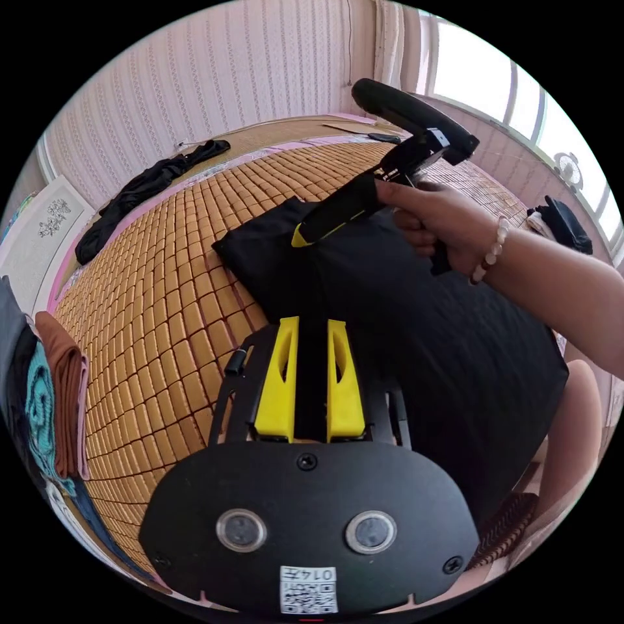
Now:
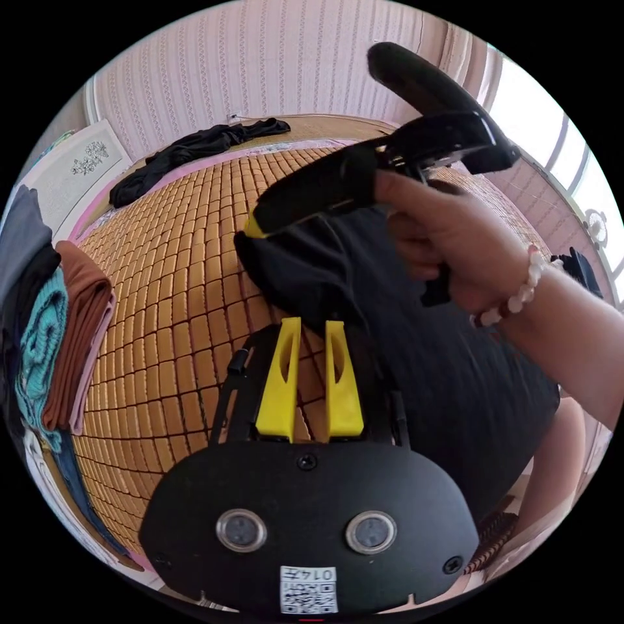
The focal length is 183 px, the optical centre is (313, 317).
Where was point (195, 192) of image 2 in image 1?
[147, 234]
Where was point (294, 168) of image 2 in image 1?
[235, 187]
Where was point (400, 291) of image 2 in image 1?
[332, 298]
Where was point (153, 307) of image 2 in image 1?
[121, 355]
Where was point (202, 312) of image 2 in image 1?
[152, 356]
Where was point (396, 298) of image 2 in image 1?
[327, 307]
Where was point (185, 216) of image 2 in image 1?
[139, 262]
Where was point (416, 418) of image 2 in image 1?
hidden
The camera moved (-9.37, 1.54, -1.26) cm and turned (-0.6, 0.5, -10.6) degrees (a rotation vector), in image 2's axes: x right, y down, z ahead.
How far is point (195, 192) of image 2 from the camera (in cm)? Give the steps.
Same point in image 1: (147, 234)
Lens distortion: too large to triangulate
Depth ≈ 33.2 cm
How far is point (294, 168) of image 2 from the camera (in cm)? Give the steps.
Same point in image 1: (235, 187)
Lens distortion: too large to triangulate
Depth ≈ 37.7 cm
